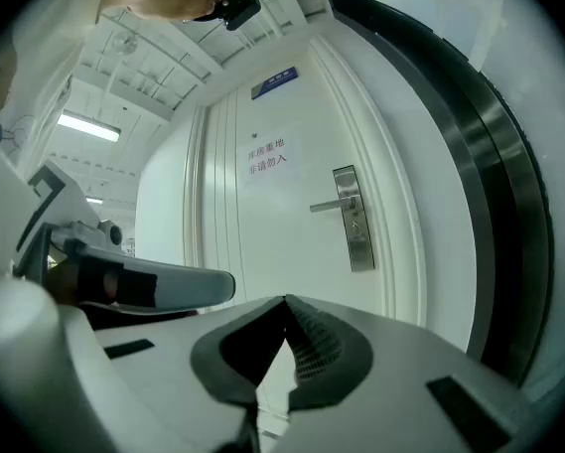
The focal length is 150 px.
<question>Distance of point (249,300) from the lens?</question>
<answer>~585 mm</answer>
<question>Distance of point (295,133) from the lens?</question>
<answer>~554 mm</answer>
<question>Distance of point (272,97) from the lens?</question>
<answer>~635 mm</answer>
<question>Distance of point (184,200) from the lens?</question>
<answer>~788 mm</answer>
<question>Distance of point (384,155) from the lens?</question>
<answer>~357 mm</answer>
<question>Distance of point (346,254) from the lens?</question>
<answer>~434 mm</answer>
